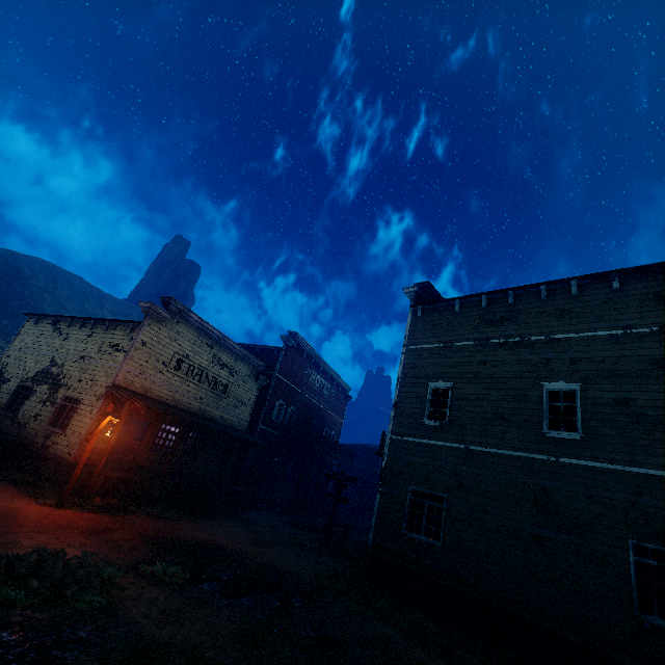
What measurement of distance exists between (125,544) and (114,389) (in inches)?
279

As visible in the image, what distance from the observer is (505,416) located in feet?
36.6

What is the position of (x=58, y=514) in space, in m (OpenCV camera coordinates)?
(-8.11, 5.40, 9.85)

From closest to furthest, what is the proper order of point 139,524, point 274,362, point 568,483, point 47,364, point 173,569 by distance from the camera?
point 173,569
point 568,483
point 139,524
point 47,364
point 274,362

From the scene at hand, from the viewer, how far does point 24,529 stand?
8.14 metres

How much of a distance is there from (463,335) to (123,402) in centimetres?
1501

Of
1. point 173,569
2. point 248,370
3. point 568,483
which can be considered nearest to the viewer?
point 173,569

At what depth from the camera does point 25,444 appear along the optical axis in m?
14.3

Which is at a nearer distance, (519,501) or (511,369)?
(519,501)

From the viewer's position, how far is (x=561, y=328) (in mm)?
11242

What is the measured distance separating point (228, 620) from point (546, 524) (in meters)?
8.42

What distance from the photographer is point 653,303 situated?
390 inches

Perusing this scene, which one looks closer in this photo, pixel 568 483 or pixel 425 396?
pixel 568 483

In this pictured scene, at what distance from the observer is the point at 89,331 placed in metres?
16.7

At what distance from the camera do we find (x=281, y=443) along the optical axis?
26.9 m

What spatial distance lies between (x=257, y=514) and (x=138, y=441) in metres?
9.21

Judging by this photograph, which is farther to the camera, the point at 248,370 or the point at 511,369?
the point at 248,370

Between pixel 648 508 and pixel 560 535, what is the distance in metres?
2.13

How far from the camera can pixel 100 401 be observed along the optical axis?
45.9 feet

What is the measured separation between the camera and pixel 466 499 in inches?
424

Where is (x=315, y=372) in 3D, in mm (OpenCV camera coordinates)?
(-1629, 3801, 31594)

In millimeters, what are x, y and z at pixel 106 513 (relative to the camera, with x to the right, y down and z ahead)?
(-7652, 6139, 11258)

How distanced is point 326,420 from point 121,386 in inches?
898
